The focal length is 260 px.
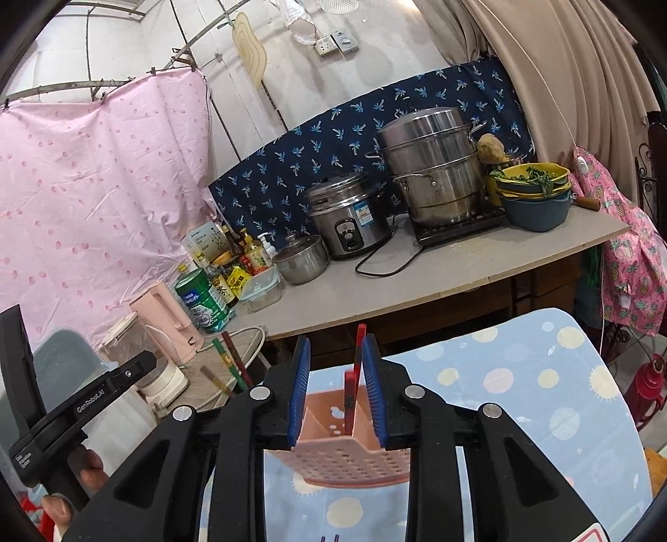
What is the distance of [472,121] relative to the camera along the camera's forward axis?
76.4 centimetres

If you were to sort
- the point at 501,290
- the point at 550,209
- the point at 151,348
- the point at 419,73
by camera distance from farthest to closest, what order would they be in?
the point at 419,73, the point at 501,290, the point at 151,348, the point at 550,209

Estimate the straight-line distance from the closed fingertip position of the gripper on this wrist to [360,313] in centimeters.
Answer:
44.7

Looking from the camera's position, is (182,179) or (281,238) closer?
(182,179)

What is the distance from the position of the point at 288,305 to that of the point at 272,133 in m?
0.815

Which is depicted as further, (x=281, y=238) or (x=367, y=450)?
(x=281, y=238)

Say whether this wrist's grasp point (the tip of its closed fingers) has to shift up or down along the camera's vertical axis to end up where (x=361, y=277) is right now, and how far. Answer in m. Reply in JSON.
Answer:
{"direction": "up", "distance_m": 0.044}

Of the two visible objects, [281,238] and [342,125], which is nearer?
[342,125]

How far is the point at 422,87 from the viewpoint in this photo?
0.744m

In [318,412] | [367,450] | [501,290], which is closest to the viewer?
[367,450]

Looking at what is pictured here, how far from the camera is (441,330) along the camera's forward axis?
2.331 feet

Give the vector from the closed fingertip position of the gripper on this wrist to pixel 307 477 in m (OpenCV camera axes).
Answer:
(-0.039, 0.233, 0.147)

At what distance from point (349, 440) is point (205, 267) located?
0.861 m

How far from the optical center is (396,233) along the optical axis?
35.83 inches

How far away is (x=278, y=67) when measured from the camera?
0.863m

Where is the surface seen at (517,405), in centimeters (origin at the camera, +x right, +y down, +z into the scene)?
(24.5, 16.7, 25.2)

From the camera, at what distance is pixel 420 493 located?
41 mm

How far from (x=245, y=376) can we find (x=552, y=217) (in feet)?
2.407

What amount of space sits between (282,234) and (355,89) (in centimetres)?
76.2

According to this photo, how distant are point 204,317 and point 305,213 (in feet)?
2.058

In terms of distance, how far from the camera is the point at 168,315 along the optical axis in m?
0.611

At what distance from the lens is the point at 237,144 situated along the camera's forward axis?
107.6 centimetres

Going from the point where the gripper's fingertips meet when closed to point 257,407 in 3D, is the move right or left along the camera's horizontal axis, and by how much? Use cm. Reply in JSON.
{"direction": "left", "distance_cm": 2.5}

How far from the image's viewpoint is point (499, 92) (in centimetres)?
62.7

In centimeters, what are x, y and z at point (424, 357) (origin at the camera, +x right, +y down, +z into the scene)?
(15.6, 13.5, 42.0)

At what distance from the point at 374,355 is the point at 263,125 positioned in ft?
4.055

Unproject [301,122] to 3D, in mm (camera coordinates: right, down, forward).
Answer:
(-150, -703, 995)
